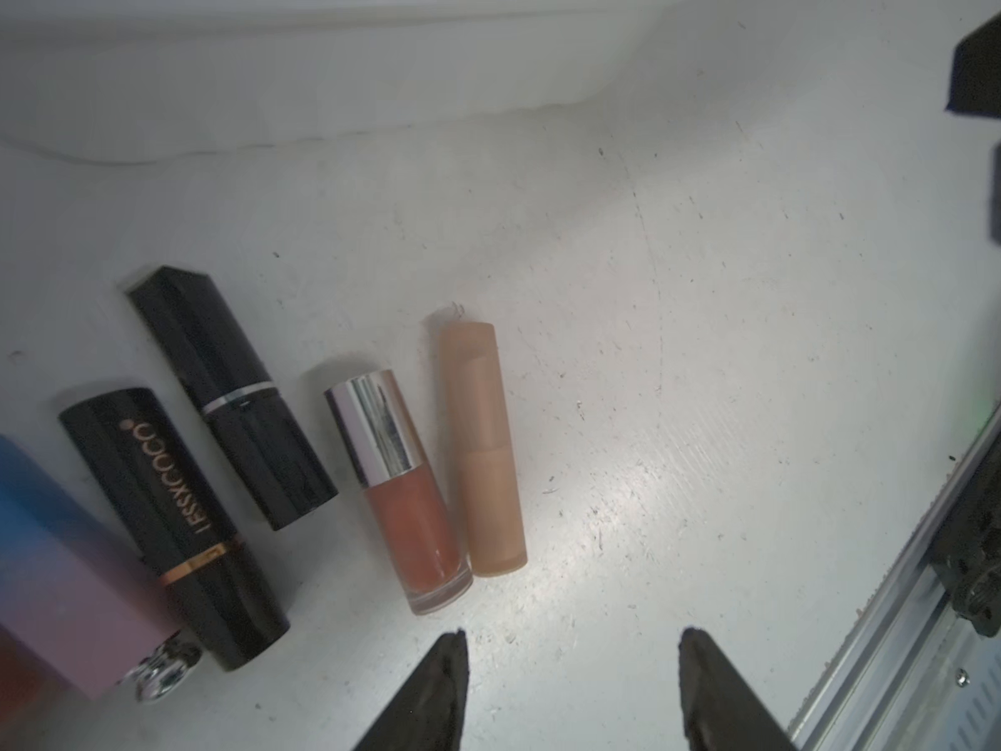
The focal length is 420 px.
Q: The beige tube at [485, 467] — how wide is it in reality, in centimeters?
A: Side to side, the width of the beige tube at [485, 467] is about 2.1 centimeters.
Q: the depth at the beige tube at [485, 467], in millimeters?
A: The beige tube at [485, 467] appears at a camera distance of 150 millimeters.
